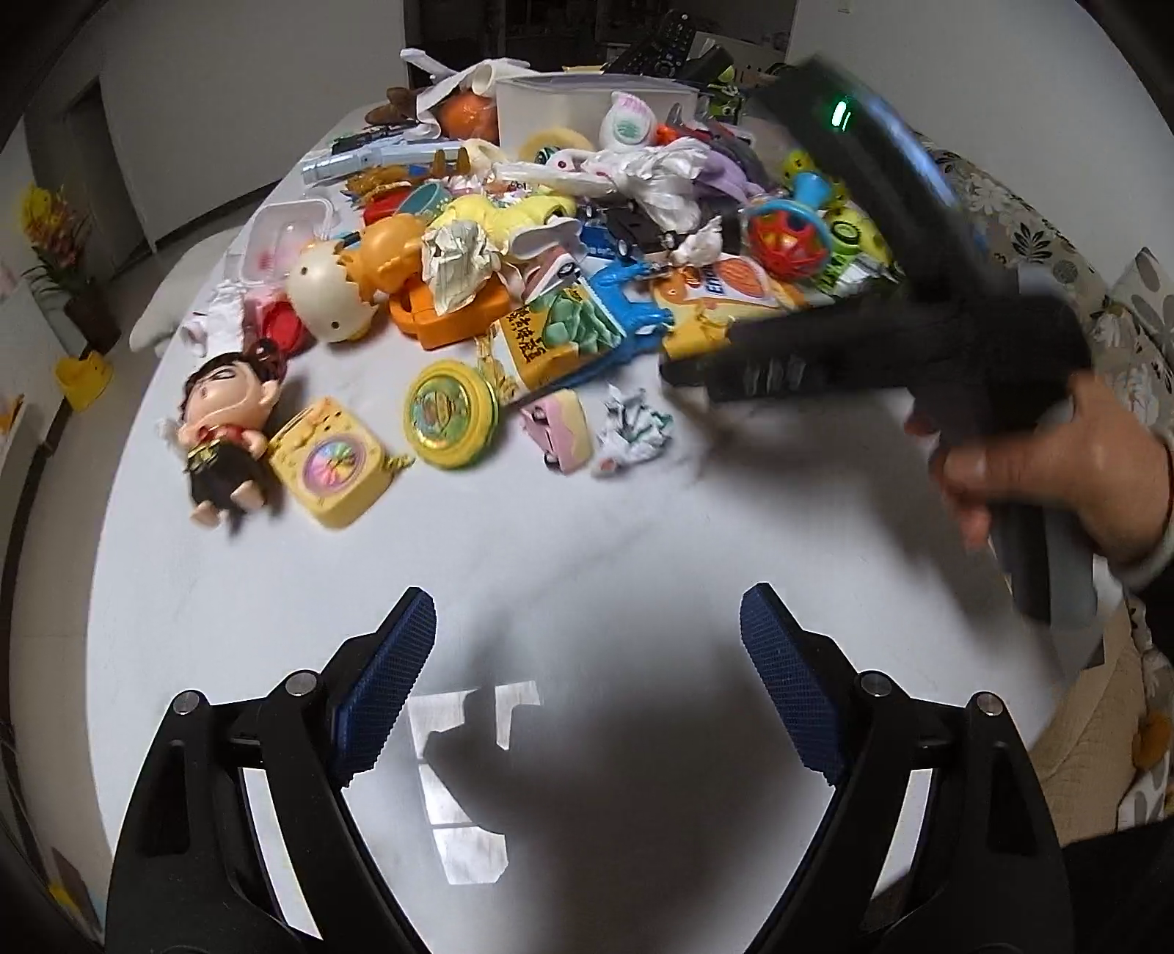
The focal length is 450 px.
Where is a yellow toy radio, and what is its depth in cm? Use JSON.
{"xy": [331, 463], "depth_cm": 17.7}
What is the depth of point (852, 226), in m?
0.274
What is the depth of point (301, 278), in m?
0.194
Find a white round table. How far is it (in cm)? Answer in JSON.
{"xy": [557, 528], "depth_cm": 18.6}
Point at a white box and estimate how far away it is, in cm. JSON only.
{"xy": [580, 103], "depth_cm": 30.3}
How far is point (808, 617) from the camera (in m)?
0.167
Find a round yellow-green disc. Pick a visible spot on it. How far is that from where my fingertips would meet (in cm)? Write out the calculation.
Where the fingertips would meet: at (590, 595), depth ≈ 13.1 cm
Round yellow-green disc: at (452, 422), depth ≈ 18.7 cm
Ahead = object depth − fingertip depth = 18.7 − 13.1 = 5.6 cm
Right of the fingertips ≈ -5.9 cm
Down from the fingertips ≈ -5.8 cm
Distance = √(ahead² + right² + down²) = √(5.6² + (-5.9)² + (-5.8)²) = 10.0 cm
